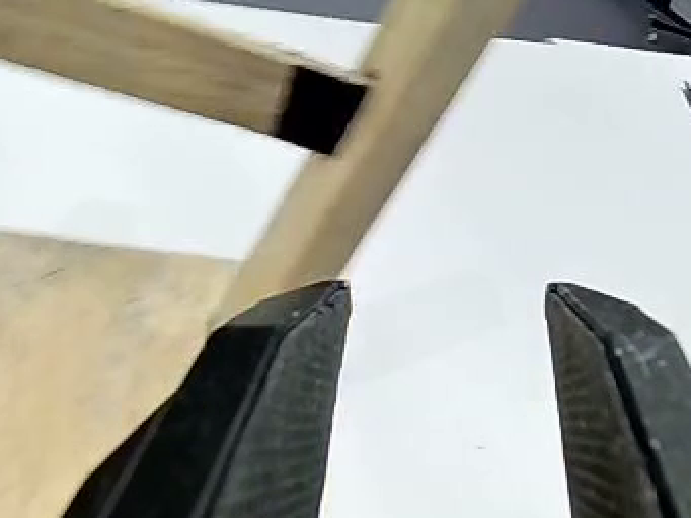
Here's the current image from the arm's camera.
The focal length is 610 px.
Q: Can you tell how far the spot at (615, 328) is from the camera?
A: It's 7.0 cm away.
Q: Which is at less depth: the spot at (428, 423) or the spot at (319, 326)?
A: The spot at (319, 326) is closest.
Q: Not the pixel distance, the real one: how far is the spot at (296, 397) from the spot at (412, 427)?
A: roughly 19.8 cm
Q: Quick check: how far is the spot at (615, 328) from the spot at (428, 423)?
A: 20.5 cm or so.
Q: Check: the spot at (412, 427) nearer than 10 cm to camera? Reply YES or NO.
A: NO.
